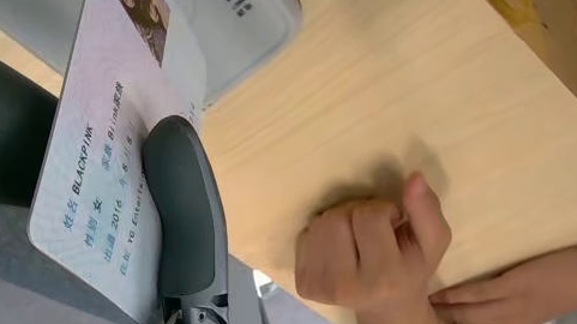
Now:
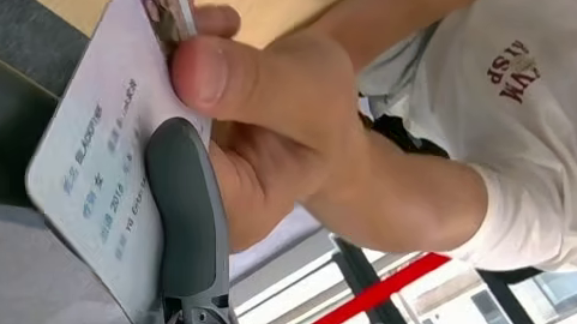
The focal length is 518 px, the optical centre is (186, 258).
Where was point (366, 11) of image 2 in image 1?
[556, 277]
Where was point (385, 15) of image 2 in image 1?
out of view
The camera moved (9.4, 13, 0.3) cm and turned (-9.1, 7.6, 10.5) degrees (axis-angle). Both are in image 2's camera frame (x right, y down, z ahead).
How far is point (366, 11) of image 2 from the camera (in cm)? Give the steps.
Match in image 1: (556, 277)
Lens distortion: small
Corrected for the turn = (556, 277) rotated by (9.1, -7.6, -10.5) degrees = (456, 139)
Shift in y = 139 − 11 = 128 px
Pixels from centre = 139 − 258 = -119 px
Depth = (focal length × move down − pixels from centre × move ahead) / shift = (518 × 13 − (-119) × 0.3) / 128 = (6734 − (-35.7)) / 128 = 6769.7 / 128 = 52.9 cm
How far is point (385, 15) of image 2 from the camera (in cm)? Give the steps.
Match in image 1: out of view, so can't triangulate
Depth ≈ 52.4 cm
